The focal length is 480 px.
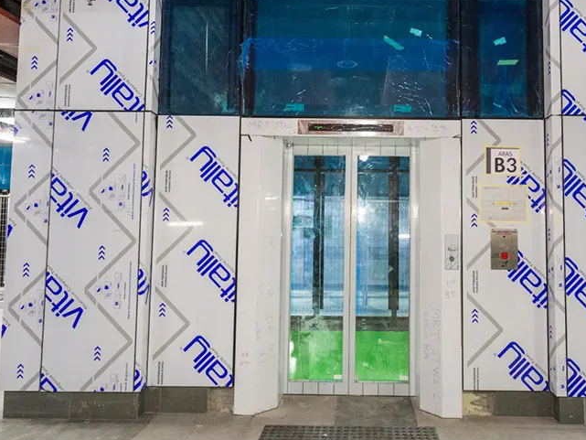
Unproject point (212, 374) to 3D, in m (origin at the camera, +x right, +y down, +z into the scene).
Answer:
(-0.67, 1.33, 4.37)

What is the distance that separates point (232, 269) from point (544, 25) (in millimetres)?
3572

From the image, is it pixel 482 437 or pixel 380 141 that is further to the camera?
pixel 380 141

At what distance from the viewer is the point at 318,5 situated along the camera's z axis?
438cm

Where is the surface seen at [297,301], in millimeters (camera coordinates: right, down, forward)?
(71, 812, 4893)

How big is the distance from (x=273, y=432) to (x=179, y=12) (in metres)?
3.76

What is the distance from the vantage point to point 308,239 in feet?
16.0

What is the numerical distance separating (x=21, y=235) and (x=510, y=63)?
15.0ft

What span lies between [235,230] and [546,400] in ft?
10.2

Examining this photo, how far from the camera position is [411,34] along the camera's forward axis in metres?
4.23

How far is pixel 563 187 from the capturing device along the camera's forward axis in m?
3.85

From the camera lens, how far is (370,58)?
169 inches

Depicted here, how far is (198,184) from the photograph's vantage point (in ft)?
14.6

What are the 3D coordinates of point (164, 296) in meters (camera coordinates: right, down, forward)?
(-1.10, 0.67, 4.45)

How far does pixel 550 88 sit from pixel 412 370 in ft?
9.53

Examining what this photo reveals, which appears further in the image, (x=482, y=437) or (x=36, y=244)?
(x=36, y=244)

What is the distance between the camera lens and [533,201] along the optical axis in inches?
158

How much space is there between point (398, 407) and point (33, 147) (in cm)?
395

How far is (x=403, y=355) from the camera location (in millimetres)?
4664

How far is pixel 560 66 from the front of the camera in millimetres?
3852
